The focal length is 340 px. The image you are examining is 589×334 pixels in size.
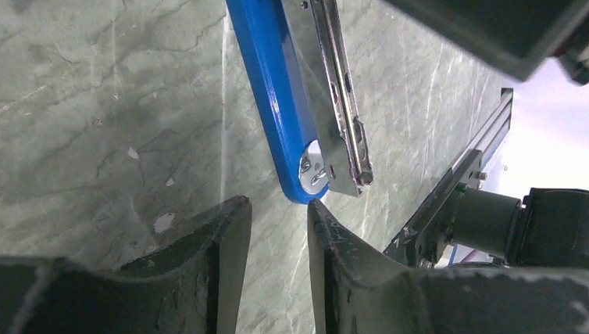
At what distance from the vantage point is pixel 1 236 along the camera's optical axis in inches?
3.49

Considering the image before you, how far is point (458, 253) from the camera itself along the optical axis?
1.367 ft

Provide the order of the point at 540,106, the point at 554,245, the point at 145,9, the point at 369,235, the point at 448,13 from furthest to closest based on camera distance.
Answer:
1. the point at 540,106
2. the point at 554,245
3. the point at 369,235
4. the point at 145,9
5. the point at 448,13

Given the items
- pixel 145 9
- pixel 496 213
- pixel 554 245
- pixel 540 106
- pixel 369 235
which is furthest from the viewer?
pixel 540 106

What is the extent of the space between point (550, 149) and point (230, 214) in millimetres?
619

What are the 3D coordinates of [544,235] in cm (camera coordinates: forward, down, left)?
(29.4, 6.0, -21.8)

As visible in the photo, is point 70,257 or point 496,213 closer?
point 70,257

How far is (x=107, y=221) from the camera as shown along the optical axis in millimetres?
109

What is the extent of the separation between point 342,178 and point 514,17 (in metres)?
0.092

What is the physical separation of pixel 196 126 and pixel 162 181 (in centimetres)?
2.4

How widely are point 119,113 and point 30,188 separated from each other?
3.2cm

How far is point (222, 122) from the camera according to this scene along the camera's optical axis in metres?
0.136

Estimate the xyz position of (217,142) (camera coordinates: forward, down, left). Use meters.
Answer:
(0.136, -0.010, 0.031)

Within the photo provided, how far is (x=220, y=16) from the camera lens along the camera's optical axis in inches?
4.97

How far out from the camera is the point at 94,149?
10.2cm

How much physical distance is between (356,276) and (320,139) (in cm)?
8.8

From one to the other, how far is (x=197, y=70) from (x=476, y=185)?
1.363ft

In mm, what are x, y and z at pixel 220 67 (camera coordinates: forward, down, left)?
(130, -39, 29)

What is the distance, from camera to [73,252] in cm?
10.3

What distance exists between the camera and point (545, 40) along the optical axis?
0.073m

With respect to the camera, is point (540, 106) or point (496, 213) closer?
point (496, 213)

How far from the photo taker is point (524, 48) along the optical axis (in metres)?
0.075

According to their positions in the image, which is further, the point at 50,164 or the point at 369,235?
the point at 369,235
